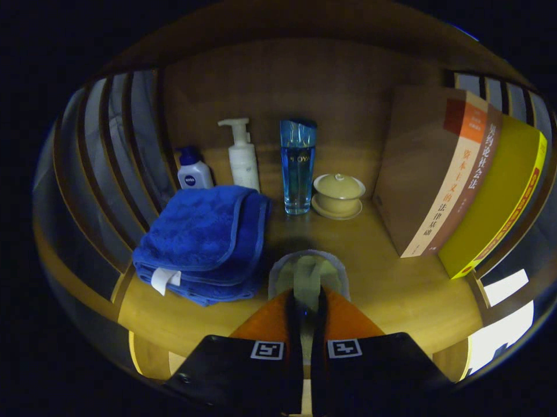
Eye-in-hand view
Check whether the camera can see a folded blue towel. True or false?
Answer: true
Find the saucer and give the pixel.
Answer: (x=339, y=216)
Is there a blue cap in view? True or false?
Answer: true
Find a wooden panel. Give the pixel, then the depth in mm.
Answer: (x=286, y=80), 261 mm
